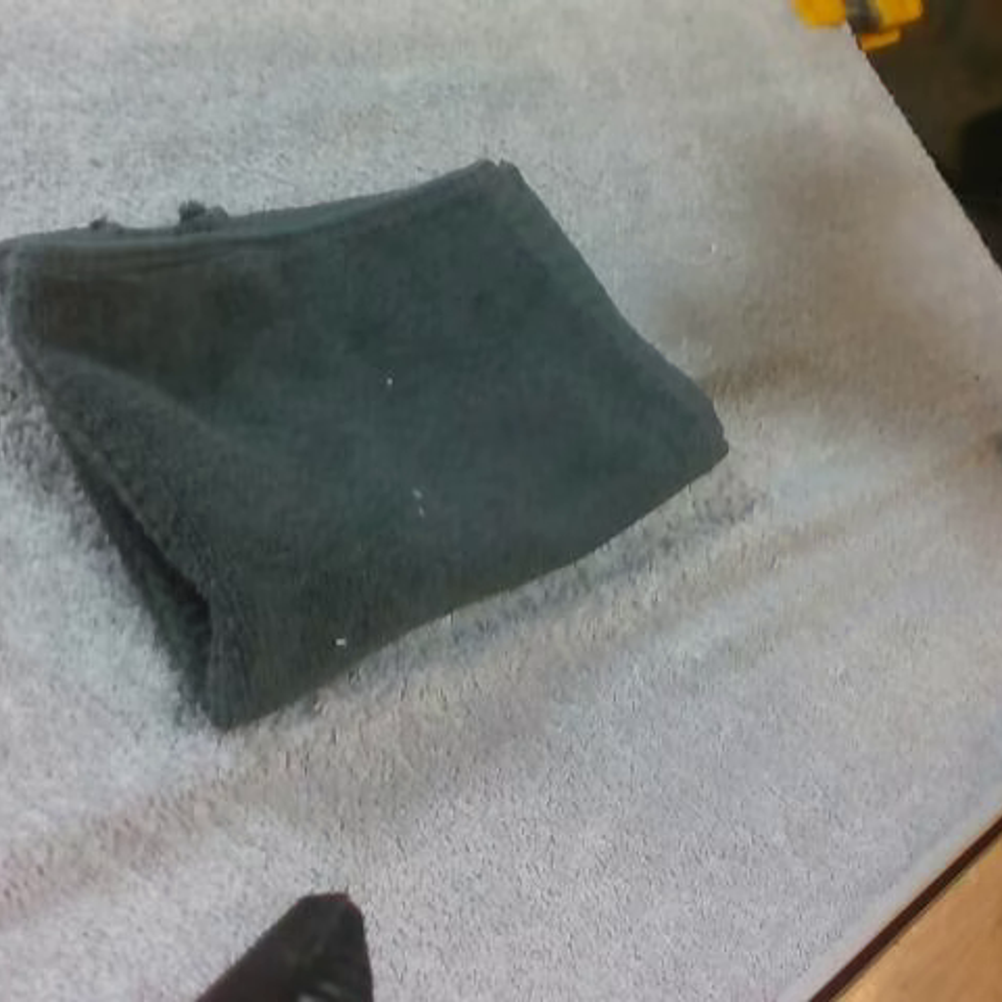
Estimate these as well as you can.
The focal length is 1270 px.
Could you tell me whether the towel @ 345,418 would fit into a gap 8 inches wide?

Yes

